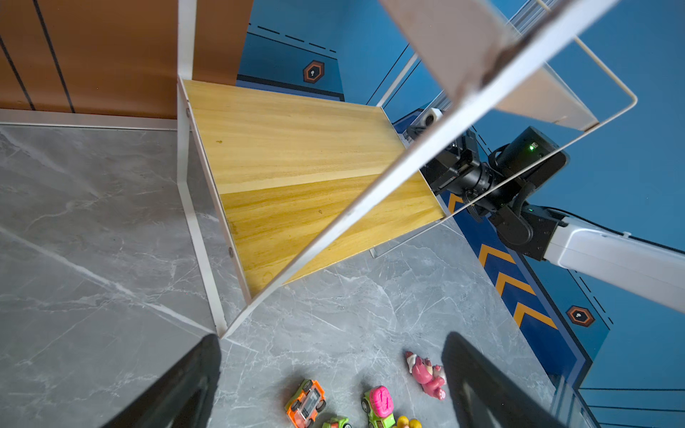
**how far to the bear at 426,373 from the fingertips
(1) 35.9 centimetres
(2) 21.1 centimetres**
1

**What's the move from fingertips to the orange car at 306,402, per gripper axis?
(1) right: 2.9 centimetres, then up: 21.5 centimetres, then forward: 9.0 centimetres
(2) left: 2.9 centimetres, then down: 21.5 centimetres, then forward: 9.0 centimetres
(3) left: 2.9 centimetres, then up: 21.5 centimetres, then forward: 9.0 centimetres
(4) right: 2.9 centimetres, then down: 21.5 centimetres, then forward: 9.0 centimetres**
2

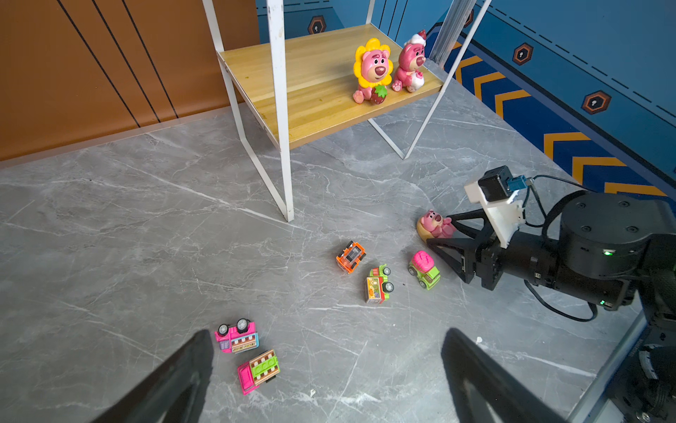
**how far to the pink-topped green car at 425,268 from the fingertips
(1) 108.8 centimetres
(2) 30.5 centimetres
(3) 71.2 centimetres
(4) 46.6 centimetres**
2

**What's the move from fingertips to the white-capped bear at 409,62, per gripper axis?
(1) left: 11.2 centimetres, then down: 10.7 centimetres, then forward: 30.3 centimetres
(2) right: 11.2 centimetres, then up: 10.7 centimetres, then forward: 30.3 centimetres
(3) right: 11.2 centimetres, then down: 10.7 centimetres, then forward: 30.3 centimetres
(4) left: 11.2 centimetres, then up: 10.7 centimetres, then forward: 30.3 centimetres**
2

